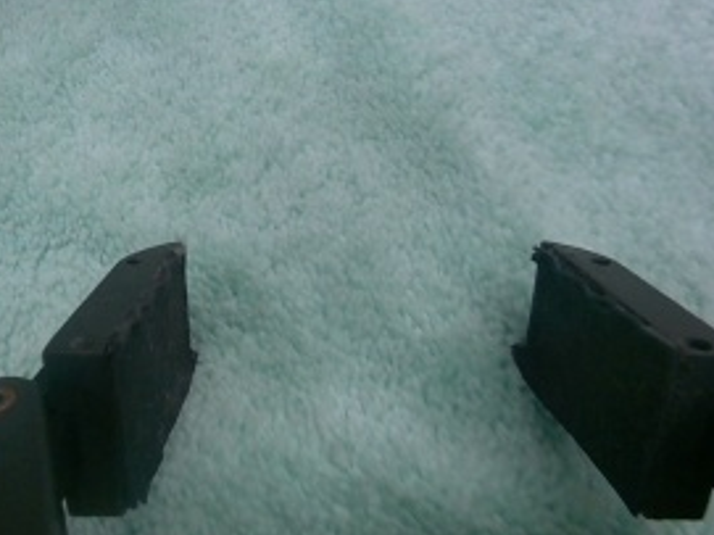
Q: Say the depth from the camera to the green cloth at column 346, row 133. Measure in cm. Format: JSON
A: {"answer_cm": 13.2}
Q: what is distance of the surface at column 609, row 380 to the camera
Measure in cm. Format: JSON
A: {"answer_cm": 7.6}
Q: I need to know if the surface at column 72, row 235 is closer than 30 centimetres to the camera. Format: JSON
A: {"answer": true}
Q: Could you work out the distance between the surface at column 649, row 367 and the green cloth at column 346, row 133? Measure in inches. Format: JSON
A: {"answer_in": 3.3}
